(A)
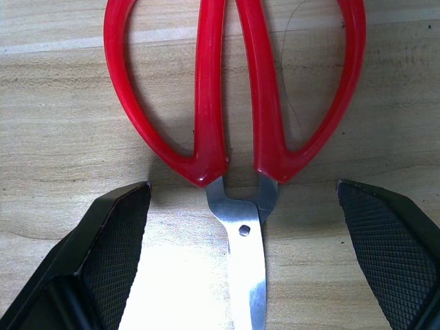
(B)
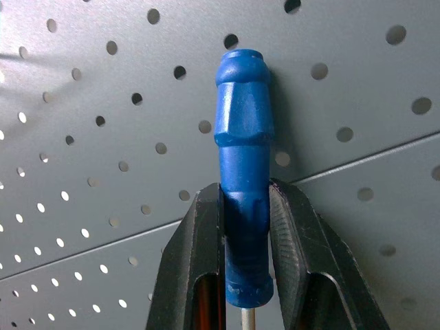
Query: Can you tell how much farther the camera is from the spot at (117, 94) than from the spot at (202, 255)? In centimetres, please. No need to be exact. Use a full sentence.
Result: Taking the spot at (202, 255) as the reference, the spot at (117, 94) is farther away by 7 centimetres.
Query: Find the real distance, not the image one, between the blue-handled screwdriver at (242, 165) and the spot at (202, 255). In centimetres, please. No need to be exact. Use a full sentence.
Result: In the real scene, the blue-handled screwdriver at (242, 165) and the spot at (202, 255) are separated by 3 centimetres, point to point.
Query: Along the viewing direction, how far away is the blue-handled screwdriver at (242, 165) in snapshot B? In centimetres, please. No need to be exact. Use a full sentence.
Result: The blue-handled screwdriver at (242, 165) in snapshot B appears at a camera distance of 9 centimetres.
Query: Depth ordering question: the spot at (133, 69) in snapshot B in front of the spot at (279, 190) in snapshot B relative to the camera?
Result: no
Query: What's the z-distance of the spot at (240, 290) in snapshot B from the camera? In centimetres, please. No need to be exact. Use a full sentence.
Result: The spot at (240, 290) in snapshot B lies at roughly 9 centimetres from the camera.
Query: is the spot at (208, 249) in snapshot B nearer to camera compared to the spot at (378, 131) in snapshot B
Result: yes
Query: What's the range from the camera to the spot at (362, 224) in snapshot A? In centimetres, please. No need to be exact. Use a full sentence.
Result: The depth of the spot at (362, 224) in snapshot A is 8 centimetres.
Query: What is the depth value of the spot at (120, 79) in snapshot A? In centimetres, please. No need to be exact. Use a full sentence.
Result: Relative to the camera, the spot at (120, 79) in snapshot A sits at a depth of 10 centimetres.
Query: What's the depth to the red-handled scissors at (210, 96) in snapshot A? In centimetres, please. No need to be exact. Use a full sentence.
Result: The red-handled scissors at (210, 96) in snapshot A appears at a camera distance of 10 centimetres.
